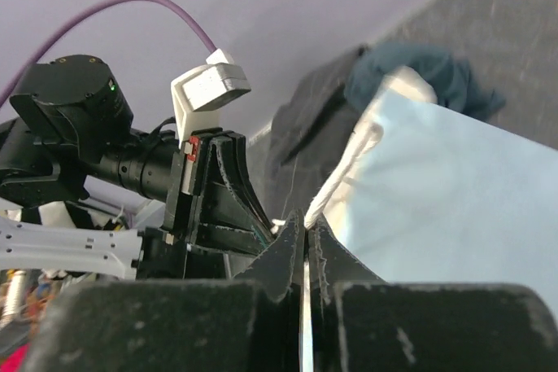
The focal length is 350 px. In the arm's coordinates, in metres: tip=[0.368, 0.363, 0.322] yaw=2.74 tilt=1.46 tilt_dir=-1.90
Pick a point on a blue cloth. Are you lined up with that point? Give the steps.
Blue cloth: at (436, 71)
Spot straight below the gripper: (466, 321)
Gap right in the picture ≈ 0.045 m (as if seen from straight overhead; perspective puts the point's pixel left of the landing spot)
Gap up in the picture ≈ 0.262 m
Picture right, in the arm's axes = (cos(yaw), sin(yaw)) = (cos(2.74), sin(2.74)) = (-0.920, 0.391)
Picture up, in the arm's axes = (-sin(yaw), cos(yaw)) = (-0.391, -0.920)
Move = gap right * picture right + gap up * picture up = 0.045 * (-0.920, 0.391) + 0.262 * (-0.391, -0.920) = (-0.144, -0.223) m
Goal = tip + move = (0.368, 0.363) + (-0.144, -0.223) = (0.224, 0.140) m
Length of the move = sqrt((-0.144)^2 + (-0.223)^2) = 0.265 m
Lined up (within 0.02 m)? 0.265 >= 0.02, so no
